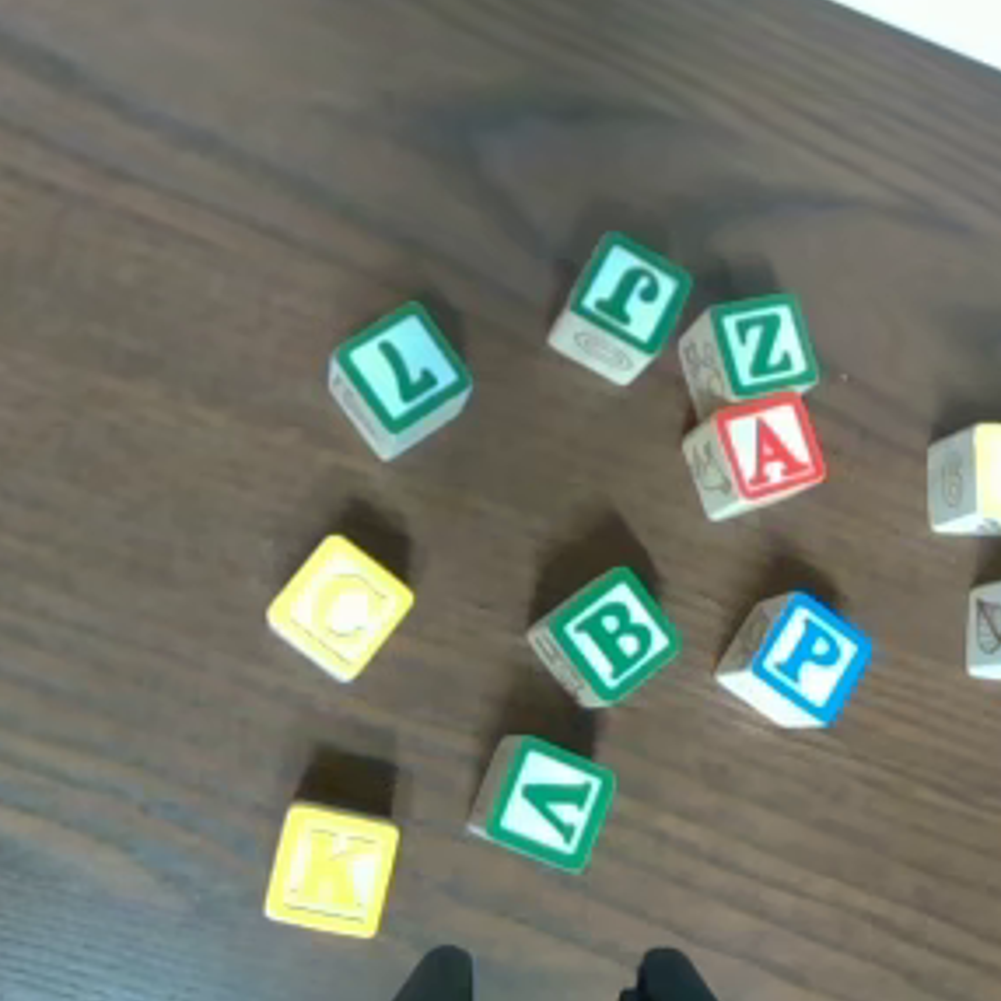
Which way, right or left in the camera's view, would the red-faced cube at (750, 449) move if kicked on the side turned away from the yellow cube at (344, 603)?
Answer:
Left
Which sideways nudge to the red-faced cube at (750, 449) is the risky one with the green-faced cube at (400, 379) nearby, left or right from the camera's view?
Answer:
Left
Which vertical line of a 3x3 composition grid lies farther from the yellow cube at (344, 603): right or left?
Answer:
Right
